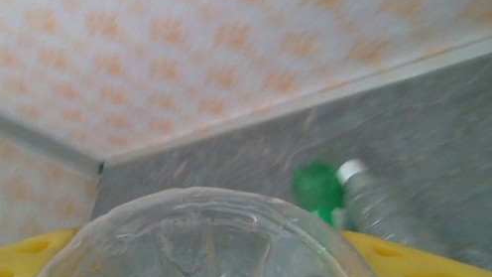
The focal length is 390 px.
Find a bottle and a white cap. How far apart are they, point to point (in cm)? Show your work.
Bottle: at (379, 212), depth ~ 40.7 cm
White cap: at (355, 166), depth ~ 46.2 cm
Gap across the image ~ 4.1 cm
Depth gap = 46.2 - 40.7 = 5.5 cm
Total distance = sqrt(gap across the image**2 + depth gap**2) = sqrt(4.1**2 + 5.5**2) = 6.9 cm
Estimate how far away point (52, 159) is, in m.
0.912
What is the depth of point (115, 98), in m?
0.731
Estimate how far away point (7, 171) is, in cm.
83.3
